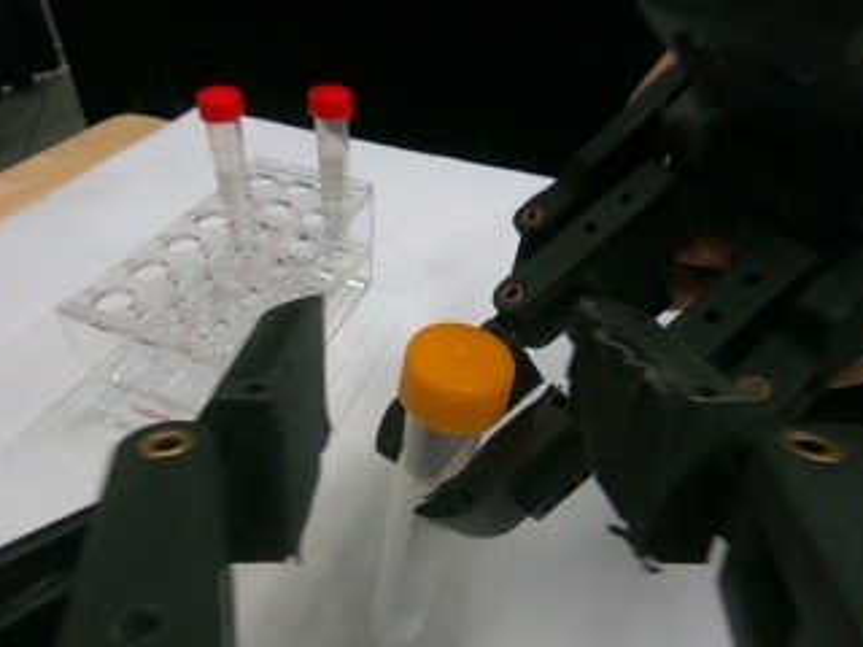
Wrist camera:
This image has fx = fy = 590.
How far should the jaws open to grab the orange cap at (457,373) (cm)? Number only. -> 2.0
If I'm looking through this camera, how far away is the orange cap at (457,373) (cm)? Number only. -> 10.4
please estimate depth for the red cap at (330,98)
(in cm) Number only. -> 28.4
